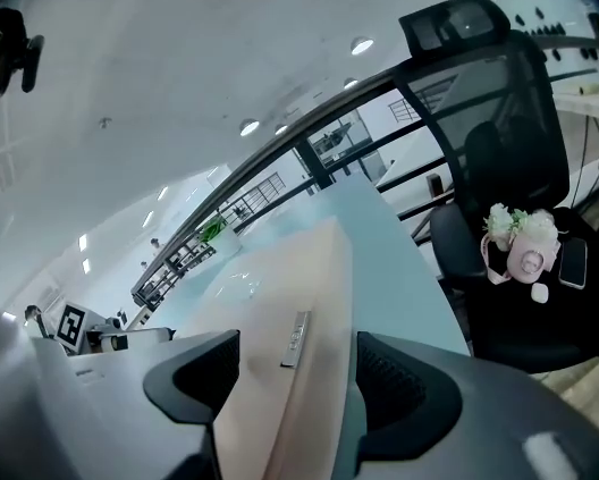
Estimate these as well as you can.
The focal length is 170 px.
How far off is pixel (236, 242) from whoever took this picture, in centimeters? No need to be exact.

59 centimeters

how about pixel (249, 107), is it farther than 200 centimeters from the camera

yep

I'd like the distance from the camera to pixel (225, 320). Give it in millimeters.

150 millimeters

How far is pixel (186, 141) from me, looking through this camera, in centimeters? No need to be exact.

277 centimeters

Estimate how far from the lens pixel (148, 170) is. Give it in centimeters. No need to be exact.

214 centimeters

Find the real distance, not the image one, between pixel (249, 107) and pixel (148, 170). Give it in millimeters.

2888 millimeters

